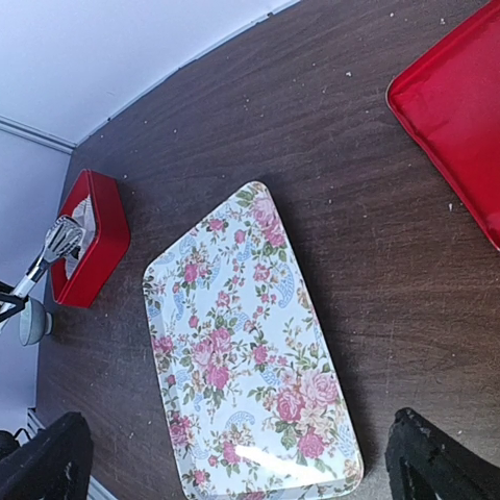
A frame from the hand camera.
In the picture, does the floral tray located at (259,422) sit to the left or to the right of the jaws of the gripper?
right
Looking at this image, is the lid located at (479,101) placed to the right or the left of the floral tray located at (259,422)?
right
Toward the lid in the image: is the floral tray located at (259,422) moved up or down?
up
